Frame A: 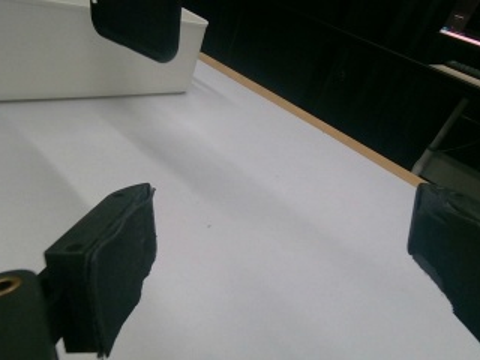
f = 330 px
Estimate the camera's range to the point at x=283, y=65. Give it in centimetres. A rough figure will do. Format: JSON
{"estimate_cm": 157}
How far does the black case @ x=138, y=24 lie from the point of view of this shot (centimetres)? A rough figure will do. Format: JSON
{"estimate_cm": 21}
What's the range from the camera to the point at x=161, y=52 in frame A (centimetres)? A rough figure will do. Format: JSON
{"estimate_cm": 21}
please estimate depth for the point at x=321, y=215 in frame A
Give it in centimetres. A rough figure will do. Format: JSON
{"estimate_cm": 30}
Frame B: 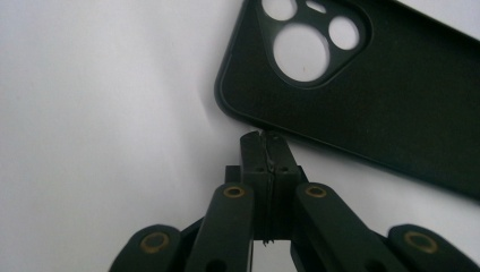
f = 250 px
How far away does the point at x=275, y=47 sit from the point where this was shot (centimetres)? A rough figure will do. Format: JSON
{"estimate_cm": 12}
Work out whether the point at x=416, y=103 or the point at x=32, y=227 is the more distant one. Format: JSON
{"estimate": "point at x=416, y=103"}
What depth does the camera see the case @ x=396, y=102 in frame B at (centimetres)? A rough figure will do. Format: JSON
{"estimate_cm": 12}
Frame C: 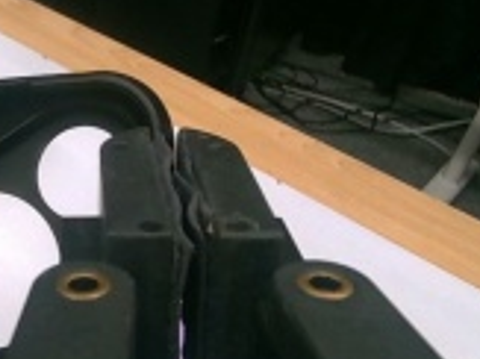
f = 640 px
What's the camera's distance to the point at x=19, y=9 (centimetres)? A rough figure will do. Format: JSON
{"estimate_cm": 56}
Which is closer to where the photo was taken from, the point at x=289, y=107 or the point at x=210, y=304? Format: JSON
{"estimate": "point at x=210, y=304"}
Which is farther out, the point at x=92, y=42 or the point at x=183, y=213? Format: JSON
{"estimate": "point at x=92, y=42"}
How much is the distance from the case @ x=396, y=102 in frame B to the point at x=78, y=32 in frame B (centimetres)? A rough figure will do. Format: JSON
{"estimate_cm": 15}
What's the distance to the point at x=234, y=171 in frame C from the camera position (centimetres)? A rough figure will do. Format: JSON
{"estimate_cm": 10}
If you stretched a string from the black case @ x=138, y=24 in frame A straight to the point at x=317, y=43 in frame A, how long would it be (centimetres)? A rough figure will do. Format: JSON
{"estimate_cm": 143}
